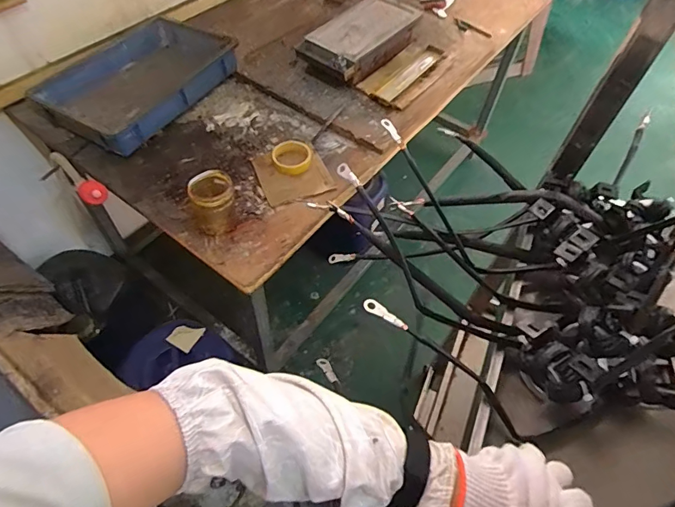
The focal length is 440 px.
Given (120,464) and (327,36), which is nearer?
(120,464)

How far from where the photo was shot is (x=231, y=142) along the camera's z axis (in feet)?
3.571

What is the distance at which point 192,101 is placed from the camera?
1.138 meters

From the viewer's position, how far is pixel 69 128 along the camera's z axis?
1.044 m

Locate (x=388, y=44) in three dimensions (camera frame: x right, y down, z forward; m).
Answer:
(0.144, -0.586, 1.224)

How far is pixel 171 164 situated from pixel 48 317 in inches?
16.15

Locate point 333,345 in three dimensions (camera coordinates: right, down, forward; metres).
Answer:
(-0.013, 0.347, 1.650)

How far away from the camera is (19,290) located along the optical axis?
848 mm

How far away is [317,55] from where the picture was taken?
1187 mm

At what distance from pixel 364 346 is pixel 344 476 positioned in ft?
4.600

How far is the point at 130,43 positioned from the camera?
120.3 centimetres

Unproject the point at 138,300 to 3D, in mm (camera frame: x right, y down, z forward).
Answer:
(-707, 167, 1550)

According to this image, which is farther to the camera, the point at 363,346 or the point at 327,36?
the point at 363,346

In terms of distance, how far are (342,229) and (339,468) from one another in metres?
1.440

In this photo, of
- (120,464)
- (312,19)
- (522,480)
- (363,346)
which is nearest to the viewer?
(120,464)

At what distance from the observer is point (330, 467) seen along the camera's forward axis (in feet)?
1.088

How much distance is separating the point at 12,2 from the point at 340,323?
1.345 meters

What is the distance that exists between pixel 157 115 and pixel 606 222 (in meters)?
0.949

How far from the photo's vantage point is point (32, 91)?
1.067 m

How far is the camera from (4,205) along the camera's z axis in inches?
48.12

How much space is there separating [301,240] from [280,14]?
0.953 m

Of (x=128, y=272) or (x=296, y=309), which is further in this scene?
(x=296, y=309)

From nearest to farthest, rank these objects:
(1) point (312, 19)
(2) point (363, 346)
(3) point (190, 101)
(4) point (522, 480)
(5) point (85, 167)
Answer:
(4) point (522, 480)
(5) point (85, 167)
(3) point (190, 101)
(1) point (312, 19)
(2) point (363, 346)
